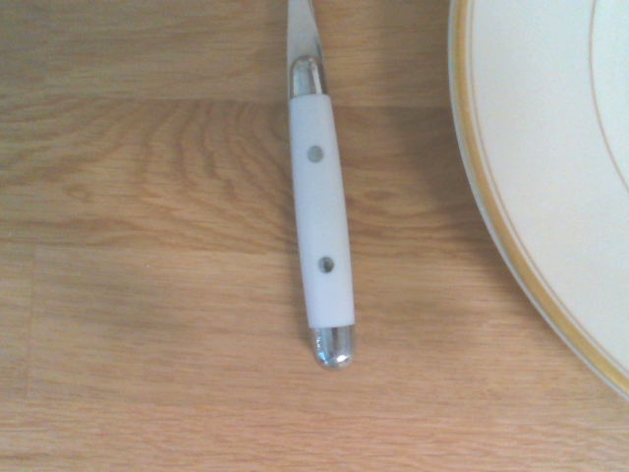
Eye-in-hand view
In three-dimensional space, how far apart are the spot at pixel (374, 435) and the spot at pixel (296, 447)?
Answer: 2.4 cm
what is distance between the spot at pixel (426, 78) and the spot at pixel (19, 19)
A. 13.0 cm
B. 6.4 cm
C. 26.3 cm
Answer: A
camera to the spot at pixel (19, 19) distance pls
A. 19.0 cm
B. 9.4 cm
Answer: A
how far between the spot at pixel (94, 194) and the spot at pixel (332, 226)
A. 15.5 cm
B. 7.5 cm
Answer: B
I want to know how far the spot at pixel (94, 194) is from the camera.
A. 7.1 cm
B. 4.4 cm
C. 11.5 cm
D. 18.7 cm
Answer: D
